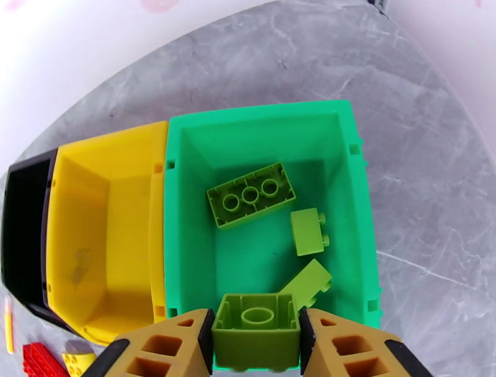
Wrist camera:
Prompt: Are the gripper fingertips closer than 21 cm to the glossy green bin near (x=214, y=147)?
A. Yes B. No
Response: A. Yes

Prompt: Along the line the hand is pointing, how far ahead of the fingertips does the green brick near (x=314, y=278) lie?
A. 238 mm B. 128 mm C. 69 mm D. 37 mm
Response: C. 69 mm

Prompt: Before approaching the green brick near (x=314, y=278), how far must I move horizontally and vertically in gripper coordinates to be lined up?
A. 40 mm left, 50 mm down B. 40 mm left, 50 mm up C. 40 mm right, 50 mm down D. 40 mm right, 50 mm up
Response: C. 40 mm right, 50 mm down

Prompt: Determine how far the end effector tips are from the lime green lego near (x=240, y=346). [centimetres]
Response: 1.6 cm

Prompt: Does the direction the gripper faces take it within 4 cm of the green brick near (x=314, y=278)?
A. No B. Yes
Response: A. No

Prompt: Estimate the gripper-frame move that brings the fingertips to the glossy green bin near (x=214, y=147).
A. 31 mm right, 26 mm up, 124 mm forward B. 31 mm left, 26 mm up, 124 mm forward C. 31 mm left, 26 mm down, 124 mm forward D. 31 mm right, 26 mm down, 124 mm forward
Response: B. 31 mm left, 26 mm up, 124 mm forward

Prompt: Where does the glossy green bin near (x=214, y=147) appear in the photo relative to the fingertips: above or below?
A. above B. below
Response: A. above

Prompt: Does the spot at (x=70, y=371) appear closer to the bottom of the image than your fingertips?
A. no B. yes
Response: B. yes

